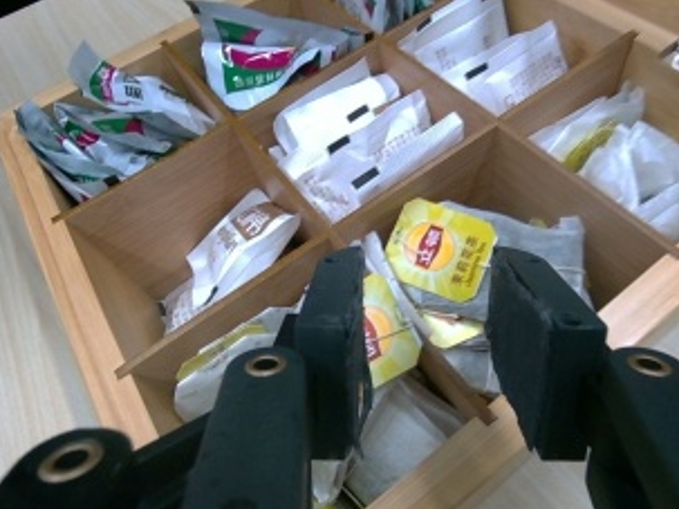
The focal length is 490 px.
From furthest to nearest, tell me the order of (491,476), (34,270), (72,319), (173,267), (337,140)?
1. (34,270)
2. (173,267)
3. (337,140)
4. (72,319)
5. (491,476)

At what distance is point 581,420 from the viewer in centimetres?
7.1

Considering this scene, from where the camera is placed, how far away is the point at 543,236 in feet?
0.48

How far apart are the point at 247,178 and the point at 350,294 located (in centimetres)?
13.8

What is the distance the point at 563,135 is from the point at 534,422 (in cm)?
12.5

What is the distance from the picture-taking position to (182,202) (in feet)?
0.65

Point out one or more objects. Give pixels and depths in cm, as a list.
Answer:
- yellow-tagged tea bag (440, 252): 15.3 cm

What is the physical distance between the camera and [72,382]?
0.23 metres

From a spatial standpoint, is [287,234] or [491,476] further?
[287,234]

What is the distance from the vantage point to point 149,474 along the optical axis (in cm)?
6.3

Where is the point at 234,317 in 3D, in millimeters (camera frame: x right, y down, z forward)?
(-30, 18, 146)

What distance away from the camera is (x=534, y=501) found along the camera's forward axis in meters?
0.17

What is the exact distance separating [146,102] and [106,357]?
0.11 metres

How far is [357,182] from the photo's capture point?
0.508 feet

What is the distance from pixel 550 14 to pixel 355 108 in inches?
3.68

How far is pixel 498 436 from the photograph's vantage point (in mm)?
110

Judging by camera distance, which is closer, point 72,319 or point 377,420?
point 377,420

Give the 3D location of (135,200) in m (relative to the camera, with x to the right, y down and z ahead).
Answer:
(-0.075, -0.020, 0.187)
